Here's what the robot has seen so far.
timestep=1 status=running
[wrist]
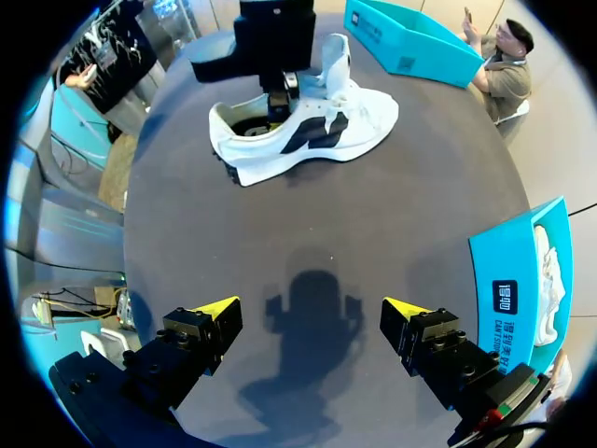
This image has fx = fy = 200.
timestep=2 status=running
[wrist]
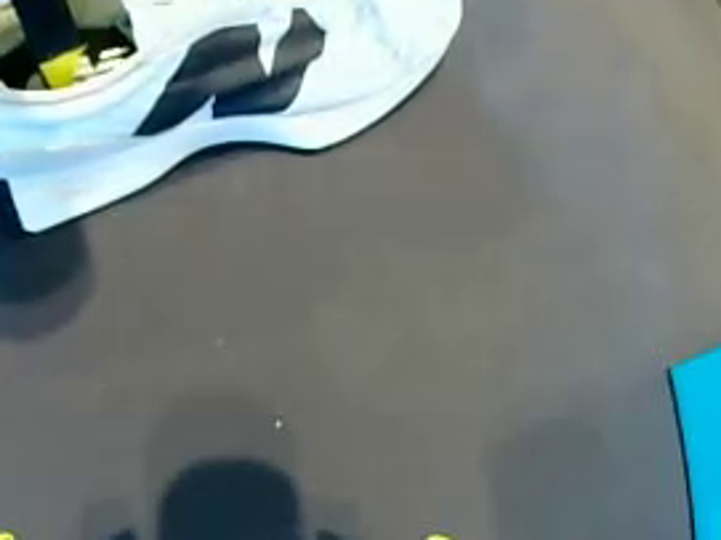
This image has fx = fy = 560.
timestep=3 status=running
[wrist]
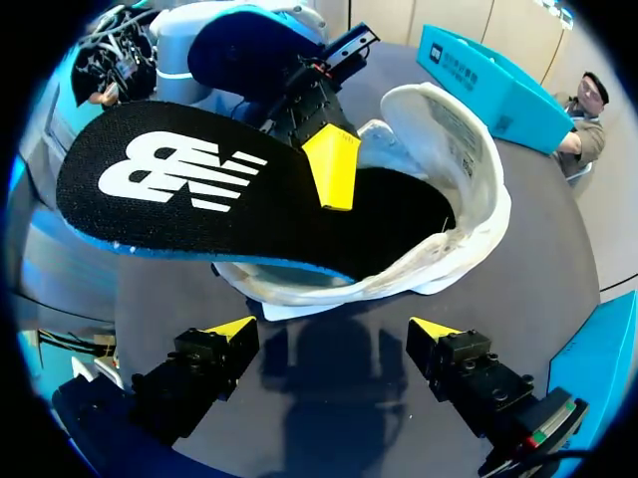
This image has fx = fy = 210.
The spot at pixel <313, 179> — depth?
Roughly 94 millimeters
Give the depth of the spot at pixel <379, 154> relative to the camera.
Roughly 132 millimeters
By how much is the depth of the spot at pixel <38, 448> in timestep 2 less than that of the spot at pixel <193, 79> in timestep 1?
125 millimeters
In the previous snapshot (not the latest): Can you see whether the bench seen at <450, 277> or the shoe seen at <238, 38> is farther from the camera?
The bench
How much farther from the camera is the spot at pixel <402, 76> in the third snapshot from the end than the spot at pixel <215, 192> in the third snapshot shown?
278 millimeters
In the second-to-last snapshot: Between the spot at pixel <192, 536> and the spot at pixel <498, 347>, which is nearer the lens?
The spot at pixel <192, 536>
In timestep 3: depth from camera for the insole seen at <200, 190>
Roughly 53 millimeters
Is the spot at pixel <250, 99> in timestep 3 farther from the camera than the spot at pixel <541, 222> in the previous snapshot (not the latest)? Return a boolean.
False
